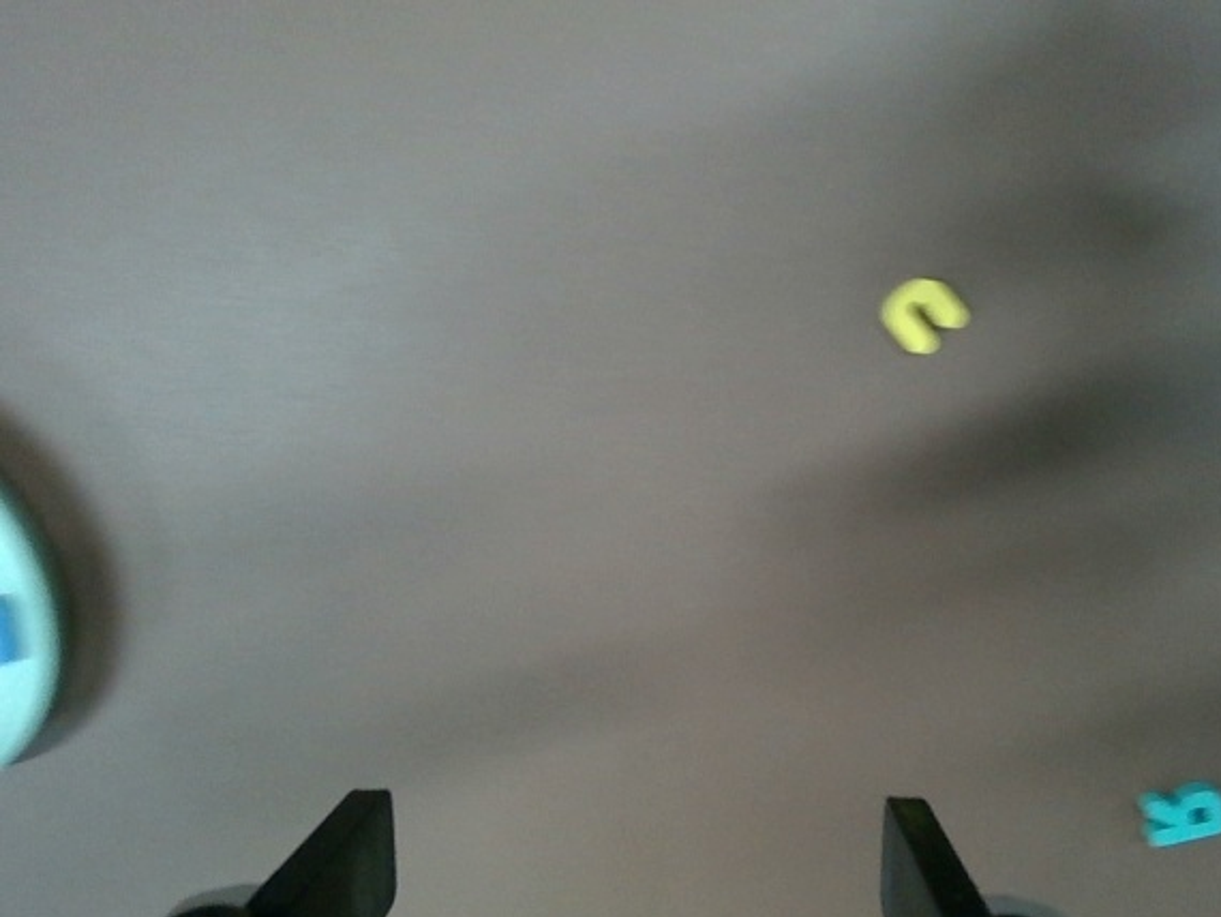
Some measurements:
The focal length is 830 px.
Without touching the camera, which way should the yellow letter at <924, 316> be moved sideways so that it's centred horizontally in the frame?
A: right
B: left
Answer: B
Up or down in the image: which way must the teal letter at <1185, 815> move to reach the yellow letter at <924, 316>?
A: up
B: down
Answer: A
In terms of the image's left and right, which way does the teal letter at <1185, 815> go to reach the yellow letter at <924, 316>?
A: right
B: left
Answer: B
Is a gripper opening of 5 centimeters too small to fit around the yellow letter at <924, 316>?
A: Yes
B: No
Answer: B
